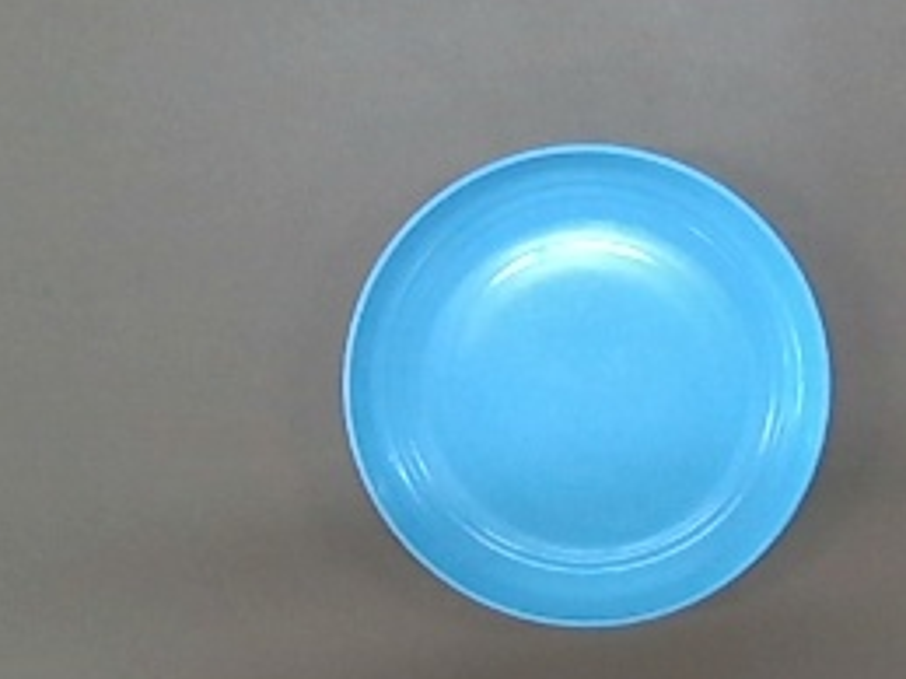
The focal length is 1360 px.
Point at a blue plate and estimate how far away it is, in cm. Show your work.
Position in the image: (589, 341)
Opposite edges: (344, 386), (827, 386)
Apparent span = 827 - 344 = 483 px
Physical span ~ 19.6 cm
Depth = focal length * physical span / apparent span = 1360 * 19.6 / 483 = 55.2 cm
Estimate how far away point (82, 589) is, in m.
0.58
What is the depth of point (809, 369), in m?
0.55
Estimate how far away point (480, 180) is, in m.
0.54
